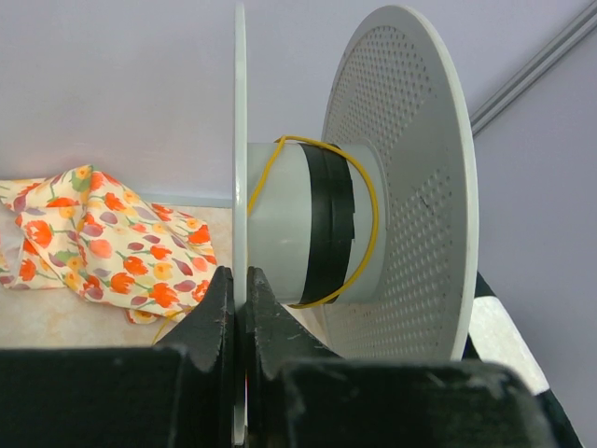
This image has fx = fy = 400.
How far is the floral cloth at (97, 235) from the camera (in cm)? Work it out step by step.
Physical span ≈ 18.2 cm
Edges: (81, 296), (113, 178)
Apparent span = √((113 - 81)² + (296 - 178)²) = 122 px
Depth = focal length · physical span / apparent span = 400 · 18.2 / 122 = 59.7 cm
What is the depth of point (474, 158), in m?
0.111
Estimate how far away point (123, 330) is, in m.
0.588
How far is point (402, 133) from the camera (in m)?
0.149
